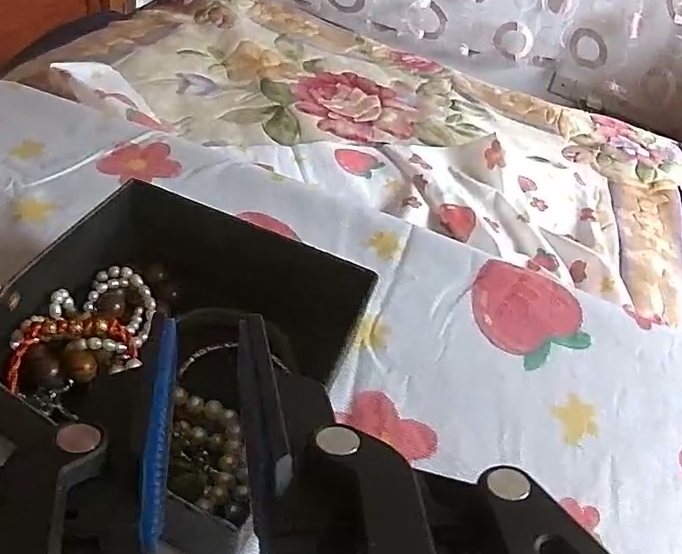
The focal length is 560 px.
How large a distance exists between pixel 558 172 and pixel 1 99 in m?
0.956

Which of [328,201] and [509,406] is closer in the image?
[509,406]

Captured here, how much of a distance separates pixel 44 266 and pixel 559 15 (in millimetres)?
1980

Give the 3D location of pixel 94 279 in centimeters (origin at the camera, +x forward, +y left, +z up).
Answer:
(24.3, 11.5, -0.3)

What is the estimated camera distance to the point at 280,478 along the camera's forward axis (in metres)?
0.079

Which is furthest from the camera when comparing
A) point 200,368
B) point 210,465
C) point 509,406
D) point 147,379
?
point 509,406

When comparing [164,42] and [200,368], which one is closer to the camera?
[200,368]

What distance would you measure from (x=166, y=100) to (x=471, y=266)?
2.431 ft

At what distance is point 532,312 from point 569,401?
64 millimetres

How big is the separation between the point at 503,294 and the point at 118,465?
286 mm

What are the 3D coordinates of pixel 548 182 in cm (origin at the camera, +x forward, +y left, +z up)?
(98.1, -39.6, 16.1)

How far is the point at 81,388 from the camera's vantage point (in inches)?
8.15

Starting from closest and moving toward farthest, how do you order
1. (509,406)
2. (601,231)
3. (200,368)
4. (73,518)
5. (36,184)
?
(73,518)
(200,368)
(509,406)
(36,184)
(601,231)

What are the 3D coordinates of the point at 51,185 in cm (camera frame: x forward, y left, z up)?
(31.9, 18.5, 5.7)

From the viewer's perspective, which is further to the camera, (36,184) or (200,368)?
(36,184)

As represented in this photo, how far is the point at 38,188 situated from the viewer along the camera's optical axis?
1.032ft

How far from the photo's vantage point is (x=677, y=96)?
1723mm

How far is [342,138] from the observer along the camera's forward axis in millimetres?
937

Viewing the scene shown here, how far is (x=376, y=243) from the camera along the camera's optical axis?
340 millimetres

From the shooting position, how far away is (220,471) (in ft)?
0.644

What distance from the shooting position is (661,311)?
2.520ft

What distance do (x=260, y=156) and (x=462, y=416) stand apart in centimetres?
67.2

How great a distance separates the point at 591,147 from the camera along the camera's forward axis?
1105 mm
